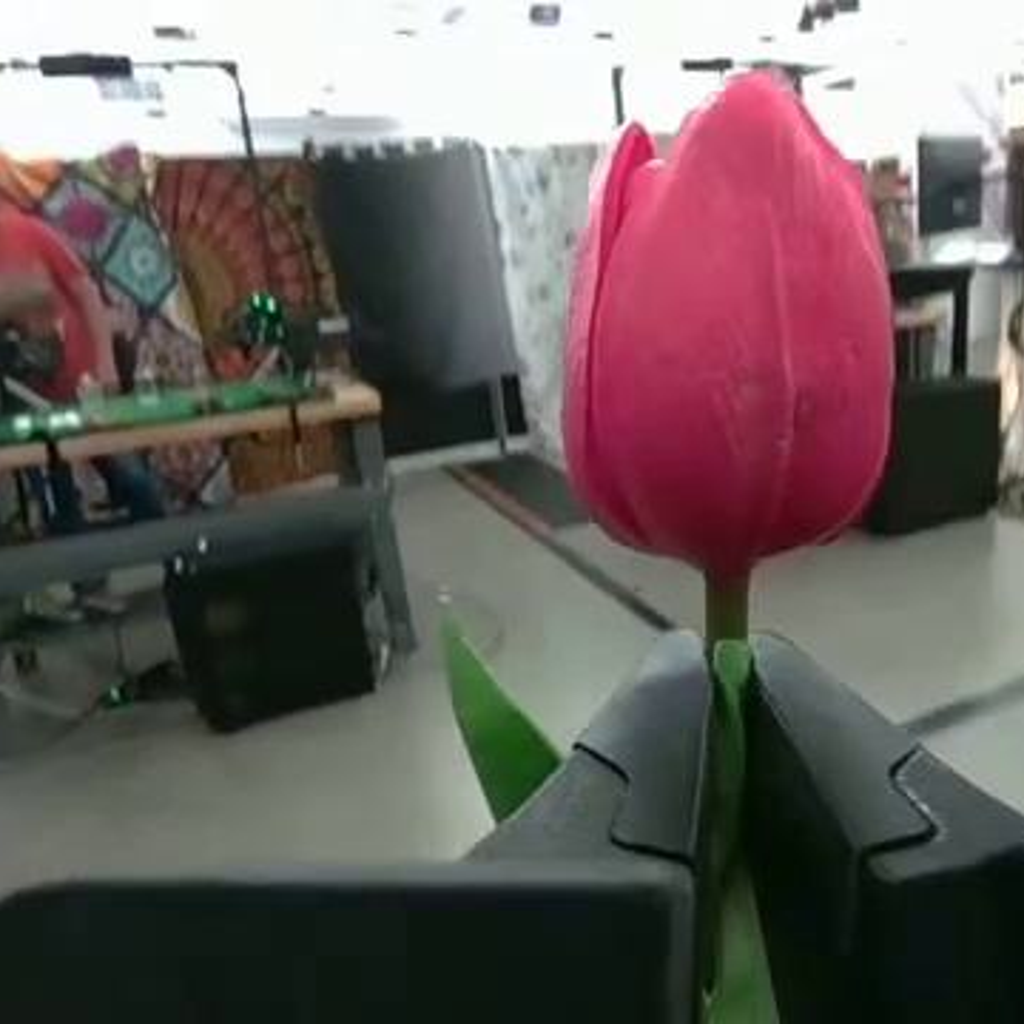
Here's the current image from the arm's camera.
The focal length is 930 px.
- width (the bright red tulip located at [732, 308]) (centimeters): 3.3
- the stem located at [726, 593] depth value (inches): 3.9
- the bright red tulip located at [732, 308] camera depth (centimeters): 8.8
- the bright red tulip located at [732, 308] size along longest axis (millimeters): 49
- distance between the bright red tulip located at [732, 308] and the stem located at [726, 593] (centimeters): 3.1
